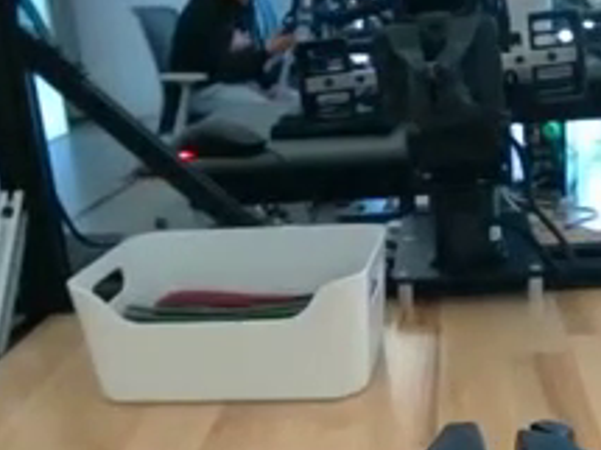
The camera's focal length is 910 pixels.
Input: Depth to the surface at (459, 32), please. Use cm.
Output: Around 56.7cm.
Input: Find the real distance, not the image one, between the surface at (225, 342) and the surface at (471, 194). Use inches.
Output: Around 10.8in.
